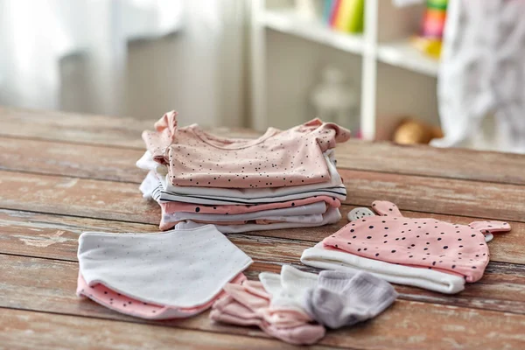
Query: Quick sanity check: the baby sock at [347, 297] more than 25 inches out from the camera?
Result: Yes.
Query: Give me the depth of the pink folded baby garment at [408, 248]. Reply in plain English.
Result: I'd estimate 45.1 inches.
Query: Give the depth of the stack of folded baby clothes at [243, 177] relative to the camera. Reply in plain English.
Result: That's 47.1 inches.
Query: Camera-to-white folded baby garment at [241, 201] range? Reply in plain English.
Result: Roughly 47.0 inches from the viewpoint.
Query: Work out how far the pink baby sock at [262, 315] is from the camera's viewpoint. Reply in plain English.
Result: Maybe 41.1 inches.
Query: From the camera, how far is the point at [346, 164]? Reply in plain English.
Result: It's about 54.7 inches away.
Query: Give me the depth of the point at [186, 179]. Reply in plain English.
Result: Estimated at 46.5 inches.
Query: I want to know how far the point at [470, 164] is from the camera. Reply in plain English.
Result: Around 54.8 inches.
